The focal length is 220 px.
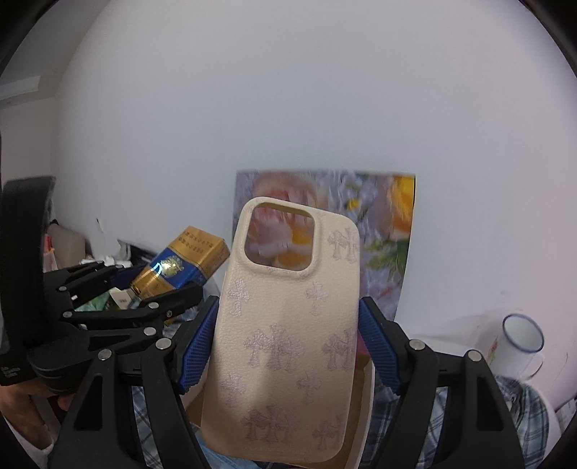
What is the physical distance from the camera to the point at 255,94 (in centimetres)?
32.0

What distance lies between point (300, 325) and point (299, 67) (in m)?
0.37

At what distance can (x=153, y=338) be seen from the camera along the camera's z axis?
100mm

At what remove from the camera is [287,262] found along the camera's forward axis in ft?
1.14

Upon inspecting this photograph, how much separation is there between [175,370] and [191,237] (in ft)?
0.46

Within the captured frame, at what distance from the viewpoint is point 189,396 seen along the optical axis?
23.2 cm

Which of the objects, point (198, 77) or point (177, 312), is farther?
point (198, 77)

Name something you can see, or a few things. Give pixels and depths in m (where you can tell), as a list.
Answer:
- cream phone case (284, 342): 0.094 m
- white mug (519, 342)

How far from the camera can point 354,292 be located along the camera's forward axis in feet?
0.37

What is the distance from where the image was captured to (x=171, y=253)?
175 millimetres

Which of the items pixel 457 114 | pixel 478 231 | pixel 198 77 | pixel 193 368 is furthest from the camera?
pixel 198 77

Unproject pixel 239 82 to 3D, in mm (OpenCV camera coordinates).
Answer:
(-87, -287, 322)

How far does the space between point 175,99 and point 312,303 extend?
52.4cm

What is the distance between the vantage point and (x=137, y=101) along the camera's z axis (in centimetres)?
42.6

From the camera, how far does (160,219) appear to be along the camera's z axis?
515mm

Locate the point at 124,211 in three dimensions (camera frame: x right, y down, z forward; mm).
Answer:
(-545, -98, 589)

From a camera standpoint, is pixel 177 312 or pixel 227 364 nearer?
pixel 227 364

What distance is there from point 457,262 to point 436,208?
0.334 ft
